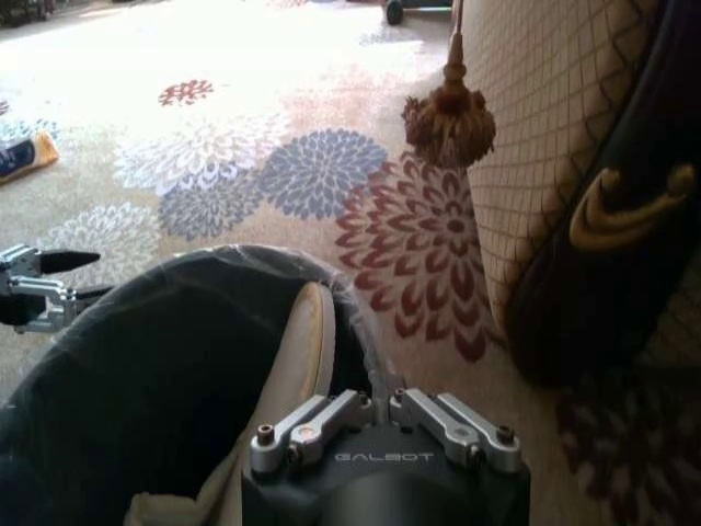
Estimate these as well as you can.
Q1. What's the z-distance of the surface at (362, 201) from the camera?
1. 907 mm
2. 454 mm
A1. 1.

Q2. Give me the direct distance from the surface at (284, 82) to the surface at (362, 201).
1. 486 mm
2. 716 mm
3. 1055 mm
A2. 2.

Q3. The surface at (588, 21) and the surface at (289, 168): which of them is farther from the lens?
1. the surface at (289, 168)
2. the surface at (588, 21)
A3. 1.

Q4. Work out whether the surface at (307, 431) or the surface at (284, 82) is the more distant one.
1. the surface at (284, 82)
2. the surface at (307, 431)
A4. 1.

